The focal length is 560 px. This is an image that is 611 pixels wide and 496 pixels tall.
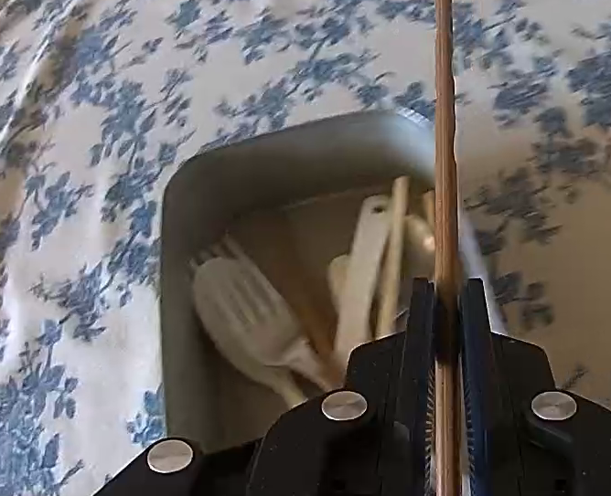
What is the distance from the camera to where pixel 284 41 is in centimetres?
36.1

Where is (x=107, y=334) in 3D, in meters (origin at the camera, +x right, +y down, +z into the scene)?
(-0.105, 0.047, 0.280)

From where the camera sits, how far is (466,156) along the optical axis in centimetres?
27.9

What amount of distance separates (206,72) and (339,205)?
15.6 centimetres

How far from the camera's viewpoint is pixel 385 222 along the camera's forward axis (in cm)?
24.9

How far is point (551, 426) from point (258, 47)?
0.339 m

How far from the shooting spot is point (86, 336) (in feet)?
0.927

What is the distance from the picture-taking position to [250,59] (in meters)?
0.361

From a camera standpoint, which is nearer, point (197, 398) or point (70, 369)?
point (197, 398)

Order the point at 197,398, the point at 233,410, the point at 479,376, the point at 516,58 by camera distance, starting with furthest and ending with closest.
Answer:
the point at 516,58
the point at 233,410
the point at 197,398
the point at 479,376

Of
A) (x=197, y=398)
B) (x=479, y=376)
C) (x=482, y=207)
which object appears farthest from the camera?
(x=482, y=207)

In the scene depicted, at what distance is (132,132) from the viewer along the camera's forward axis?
0.354 metres

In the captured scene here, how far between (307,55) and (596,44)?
0.187 metres

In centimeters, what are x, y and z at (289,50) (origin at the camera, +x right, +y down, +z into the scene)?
(-1.4, -12.8, 35.6)

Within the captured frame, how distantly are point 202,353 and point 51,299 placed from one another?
0.120 m

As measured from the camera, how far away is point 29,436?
26.1cm

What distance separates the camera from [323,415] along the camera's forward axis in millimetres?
85

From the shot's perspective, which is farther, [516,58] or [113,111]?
[113,111]

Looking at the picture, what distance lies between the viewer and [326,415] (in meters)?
0.085

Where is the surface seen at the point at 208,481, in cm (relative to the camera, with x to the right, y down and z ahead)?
(-1.6, 3.5, 7.8)

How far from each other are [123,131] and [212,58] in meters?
0.080

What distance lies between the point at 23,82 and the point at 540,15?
1.353ft

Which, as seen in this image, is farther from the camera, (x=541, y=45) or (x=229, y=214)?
(x=541, y=45)
